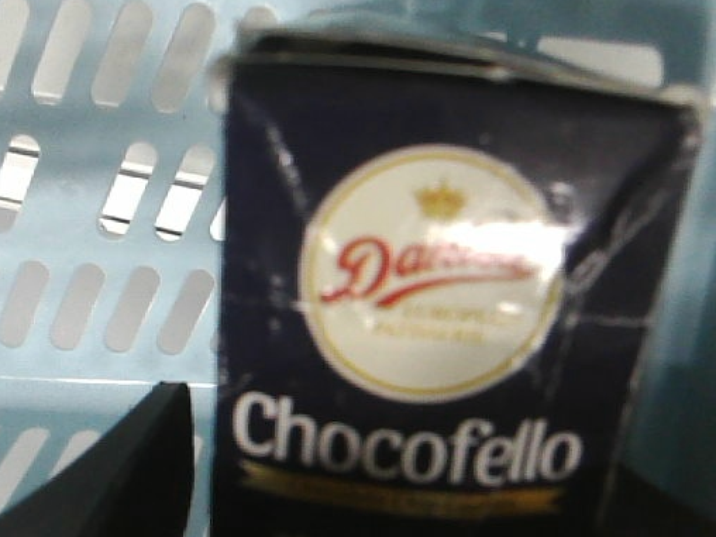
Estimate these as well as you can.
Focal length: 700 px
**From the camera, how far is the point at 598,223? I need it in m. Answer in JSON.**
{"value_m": 0.065}

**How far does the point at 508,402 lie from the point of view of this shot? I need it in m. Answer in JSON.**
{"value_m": 0.063}

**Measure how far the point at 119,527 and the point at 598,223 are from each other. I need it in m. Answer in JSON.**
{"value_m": 0.060}

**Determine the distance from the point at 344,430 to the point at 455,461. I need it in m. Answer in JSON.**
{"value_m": 0.013}

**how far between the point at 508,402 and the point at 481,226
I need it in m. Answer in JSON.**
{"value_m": 0.016}

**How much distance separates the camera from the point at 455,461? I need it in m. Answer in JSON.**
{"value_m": 0.063}

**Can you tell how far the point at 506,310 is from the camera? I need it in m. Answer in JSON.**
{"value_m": 0.067}

